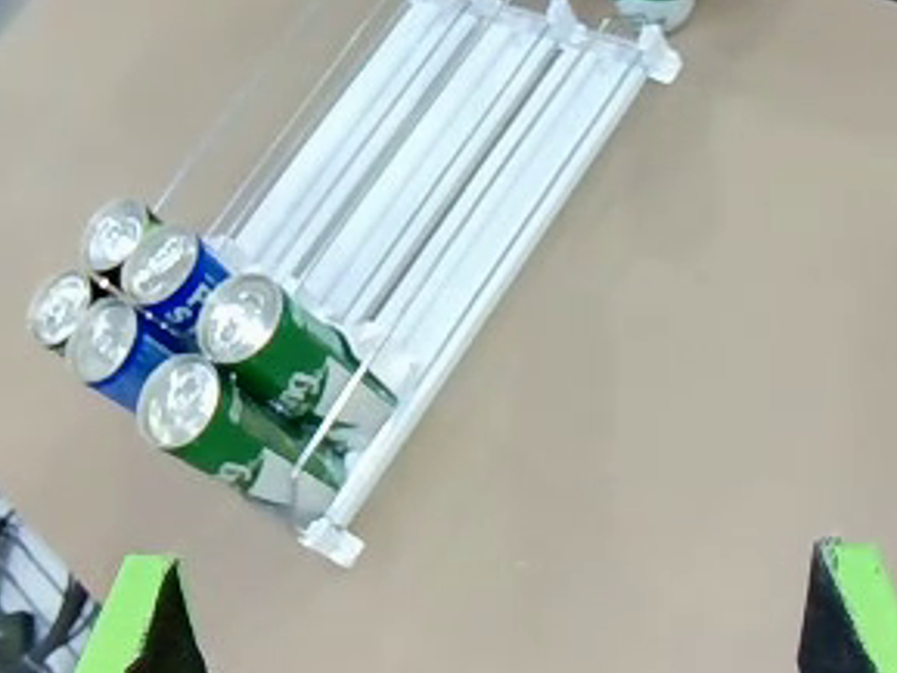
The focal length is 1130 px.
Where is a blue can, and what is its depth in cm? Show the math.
Location: (172, 268)
Edge pixels: (145, 319), (213, 251)
Size in pixels = sqrt((213 - 145)^2 + (319 - 251)^2) = 96 px
Actual size: about 5.4 cm
Distance = focal length * actual size / size in pixels = 1130 * 5.4 / 96 = 63.6 cm
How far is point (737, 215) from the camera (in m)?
0.65
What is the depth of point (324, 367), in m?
0.60
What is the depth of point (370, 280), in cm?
72.3
